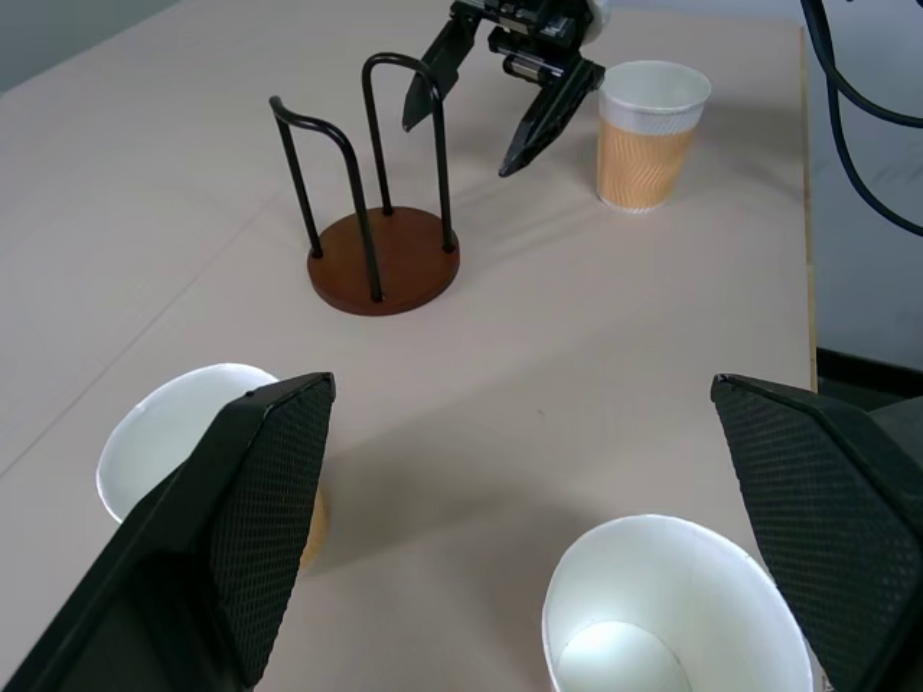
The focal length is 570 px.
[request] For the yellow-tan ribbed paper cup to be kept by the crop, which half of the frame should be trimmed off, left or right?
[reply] left
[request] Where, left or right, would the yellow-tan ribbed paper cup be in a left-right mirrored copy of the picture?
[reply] left
